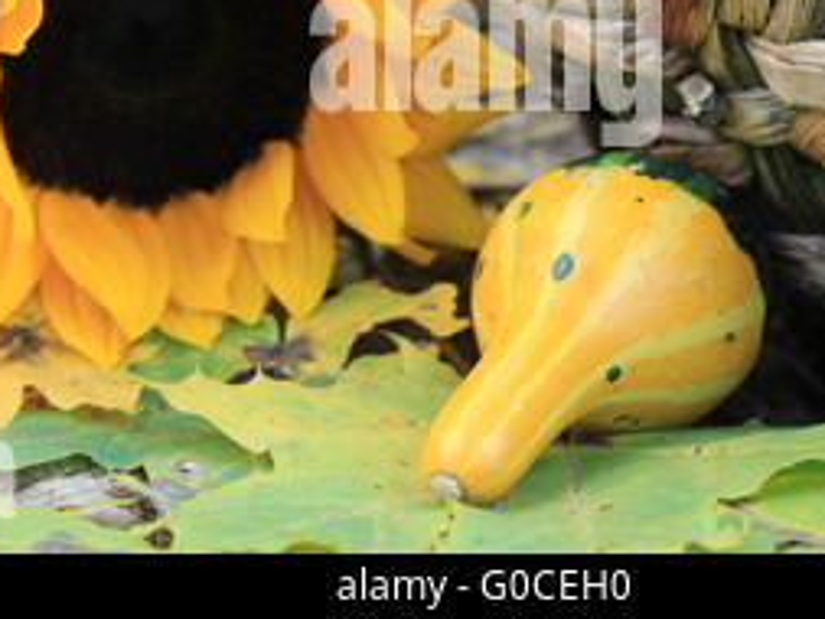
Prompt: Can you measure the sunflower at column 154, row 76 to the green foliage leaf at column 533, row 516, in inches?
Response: 6.1 in

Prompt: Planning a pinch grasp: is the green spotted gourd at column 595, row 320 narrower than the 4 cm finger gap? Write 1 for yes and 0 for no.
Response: 0

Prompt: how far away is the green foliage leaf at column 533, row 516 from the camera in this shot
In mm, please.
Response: 650 mm

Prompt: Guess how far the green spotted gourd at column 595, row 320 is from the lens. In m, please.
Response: 0.677 m

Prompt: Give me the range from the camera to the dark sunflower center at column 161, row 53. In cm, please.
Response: 74.7 cm

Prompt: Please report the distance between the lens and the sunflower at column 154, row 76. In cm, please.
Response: 74.7 cm

